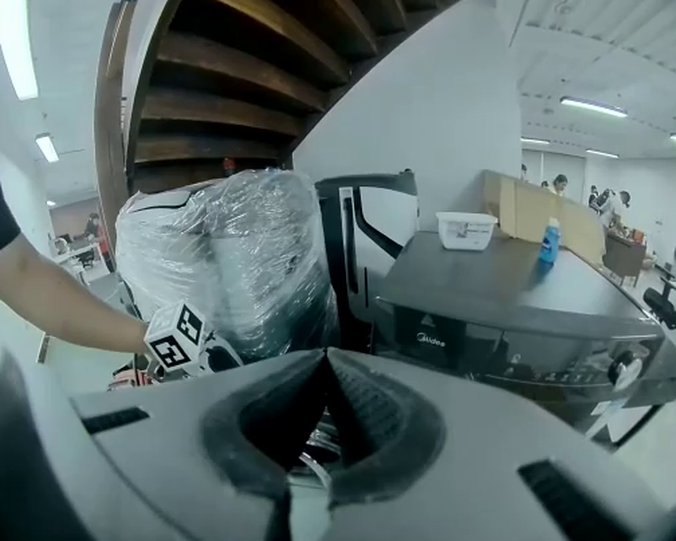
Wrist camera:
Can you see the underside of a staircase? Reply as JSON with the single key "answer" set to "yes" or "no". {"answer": "yes"}
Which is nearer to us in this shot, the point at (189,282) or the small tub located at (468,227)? The point at (189,282).
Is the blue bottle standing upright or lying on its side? Standing upright
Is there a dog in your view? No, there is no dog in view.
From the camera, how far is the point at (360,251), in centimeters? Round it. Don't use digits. One hundred four centimetres.
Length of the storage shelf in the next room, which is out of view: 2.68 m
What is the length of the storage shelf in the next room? 2.68 m
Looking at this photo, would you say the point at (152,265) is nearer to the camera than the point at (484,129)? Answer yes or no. Yes.
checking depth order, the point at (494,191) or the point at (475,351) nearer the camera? The point at (475,351).
